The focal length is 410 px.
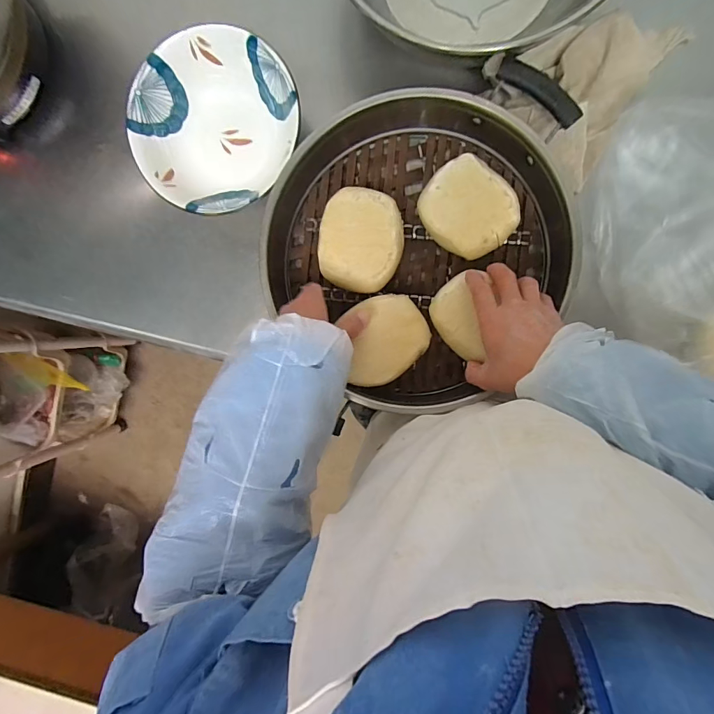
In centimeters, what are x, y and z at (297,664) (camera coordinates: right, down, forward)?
(-2.6, 13.4, 17.7)

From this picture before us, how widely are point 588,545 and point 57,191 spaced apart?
72.8 centimetres

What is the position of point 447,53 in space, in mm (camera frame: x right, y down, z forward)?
(98, -325, 444)

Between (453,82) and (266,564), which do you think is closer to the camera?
(266,564)

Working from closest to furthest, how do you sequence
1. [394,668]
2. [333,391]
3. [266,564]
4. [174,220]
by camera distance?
1. [394,668]
2. [266,564]
3. [333,391]
4. [174,220]

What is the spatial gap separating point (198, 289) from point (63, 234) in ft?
0.714

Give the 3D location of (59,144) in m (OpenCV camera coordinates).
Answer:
(-0.406, -0.290, 0.570)

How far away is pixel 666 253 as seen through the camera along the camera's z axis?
404mm

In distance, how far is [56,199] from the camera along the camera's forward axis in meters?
0.584

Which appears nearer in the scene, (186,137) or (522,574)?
(522,574)

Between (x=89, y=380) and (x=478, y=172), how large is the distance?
4.210 ft

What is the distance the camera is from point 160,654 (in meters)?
0.238

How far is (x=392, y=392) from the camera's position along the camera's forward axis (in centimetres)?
51.9

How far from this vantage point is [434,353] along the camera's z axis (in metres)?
0.514

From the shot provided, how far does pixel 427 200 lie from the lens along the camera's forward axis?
445 millimetres

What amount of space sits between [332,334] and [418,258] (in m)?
0.209

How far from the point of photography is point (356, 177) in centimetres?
51.3

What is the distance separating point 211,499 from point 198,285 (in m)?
0.344

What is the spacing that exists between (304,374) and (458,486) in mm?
160

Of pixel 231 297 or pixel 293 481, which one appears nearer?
pixel 293 481

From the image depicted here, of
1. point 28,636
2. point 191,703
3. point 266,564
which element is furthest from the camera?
point 28,636

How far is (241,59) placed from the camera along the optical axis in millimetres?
481

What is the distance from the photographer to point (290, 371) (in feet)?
1.105
